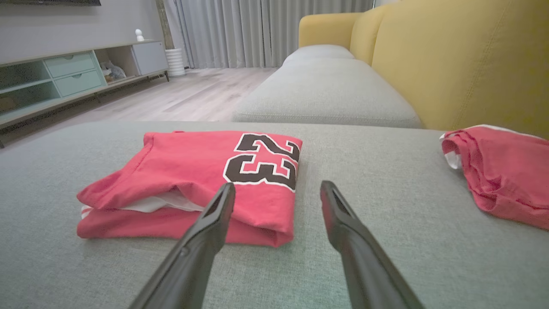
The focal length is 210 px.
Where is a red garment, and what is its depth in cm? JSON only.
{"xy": [185, 162], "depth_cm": 23.3}
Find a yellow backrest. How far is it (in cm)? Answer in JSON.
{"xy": [460, 57], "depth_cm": 45.9}
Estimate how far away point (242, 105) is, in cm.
64.9
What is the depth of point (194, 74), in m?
3.165
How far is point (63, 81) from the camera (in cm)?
159.6
